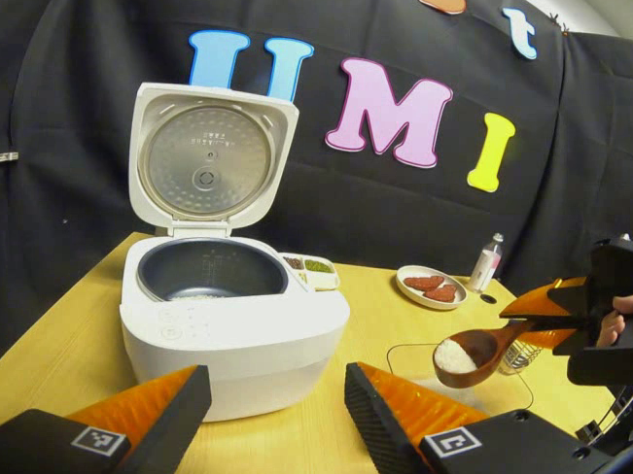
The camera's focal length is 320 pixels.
estimated depth of the spot at pixel (138,66): 621 mm
the spot at pixel (108,89) depth (from camera): 618 mm
the spot at pixel (515,235) distance from viewpoint: 1081 mm
farthest of the spot at pixel (305,85) and the spot at pixel (503,197): The spot at pixel (503,197)
the spot at pixel (400,175) / the spot at pixel (71,209) distance: 994 mm
depth to the spot at pixel (400,175): 891 mm
measured depth of the spot at pixel (71,209): 705 mm
the spot at pixel (515,235) to the spot at pixel (305,85) dist: 1012 mm
